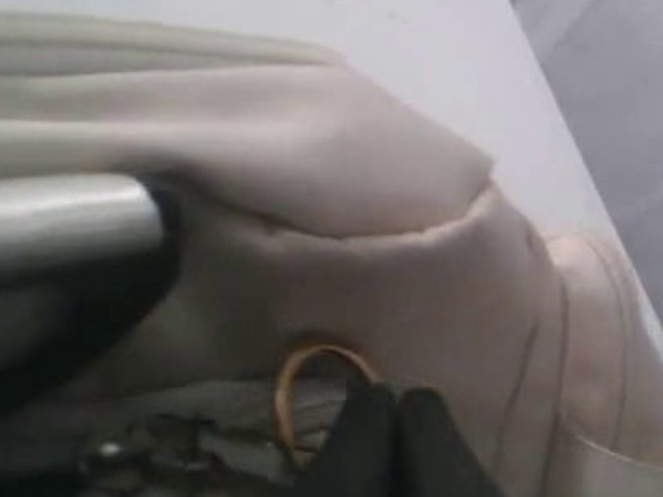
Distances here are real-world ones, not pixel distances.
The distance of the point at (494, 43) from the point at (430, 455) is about 44.8 cm.
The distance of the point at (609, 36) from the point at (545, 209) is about 22.5 cm.
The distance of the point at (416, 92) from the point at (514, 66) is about 9.3 cm.
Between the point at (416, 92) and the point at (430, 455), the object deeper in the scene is the point at (416, 92).
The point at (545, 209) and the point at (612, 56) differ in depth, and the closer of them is the point at (545, 209).
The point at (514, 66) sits 50.2 cm from the camera.
